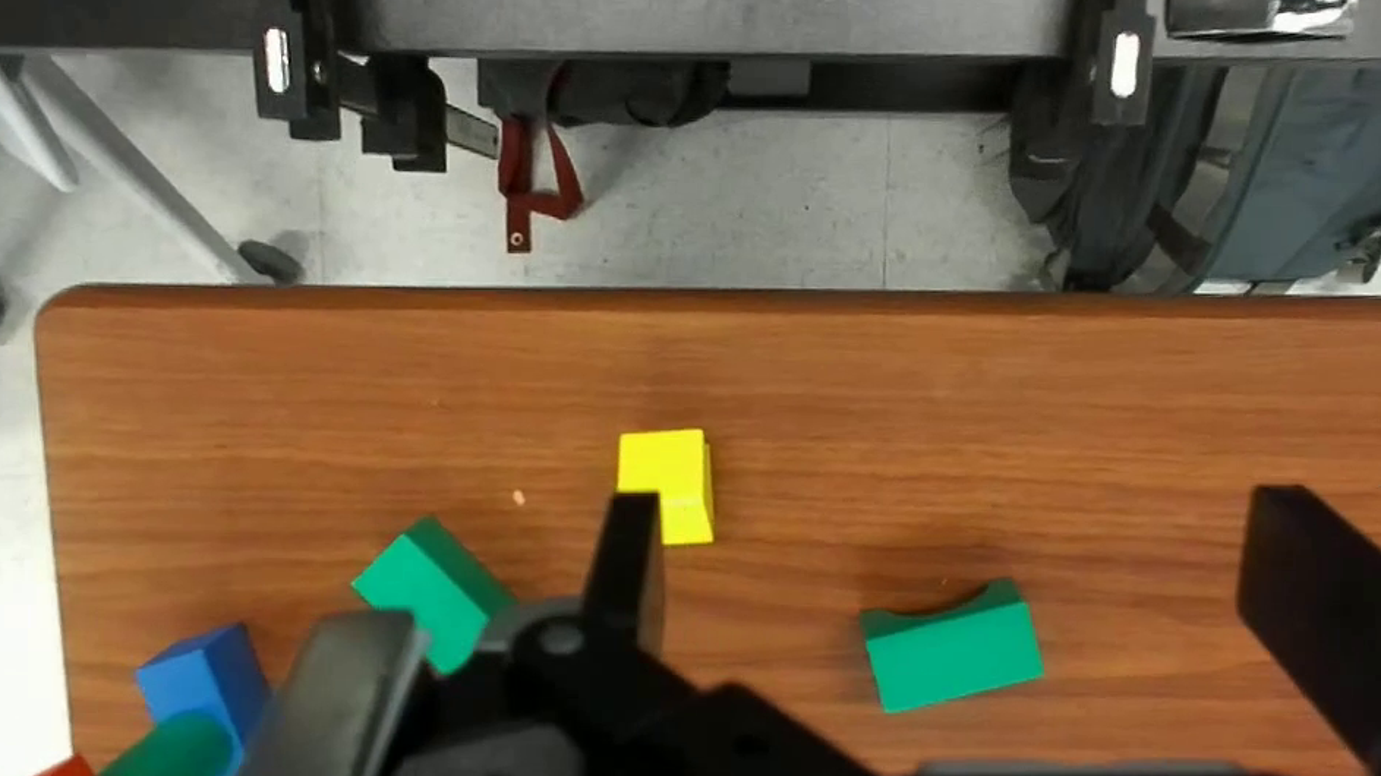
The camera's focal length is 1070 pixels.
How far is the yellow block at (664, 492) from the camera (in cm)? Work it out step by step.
Real size ≈ 4.0 cm
Endpoints: (661, 432), (667, 545)
Apparent size = √((667 - 661)² + (545 - 432)²) = 113 px
Distance = focal length × real size / apparent size = 1070 × 4.0 / 113 = 37.9 cm
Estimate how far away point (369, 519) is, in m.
0.421
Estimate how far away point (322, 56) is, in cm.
37.1
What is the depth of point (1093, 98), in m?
0.326
